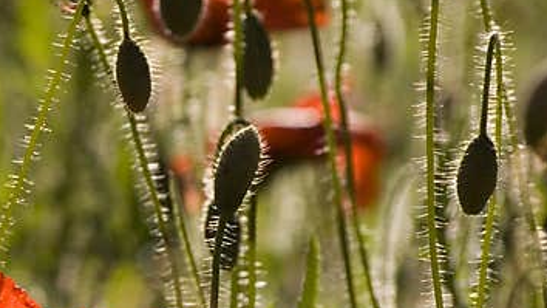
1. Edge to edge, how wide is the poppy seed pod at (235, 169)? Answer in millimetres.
9 millimetres
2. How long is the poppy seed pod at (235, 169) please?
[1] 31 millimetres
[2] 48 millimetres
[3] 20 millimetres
[3] 20 millimetres
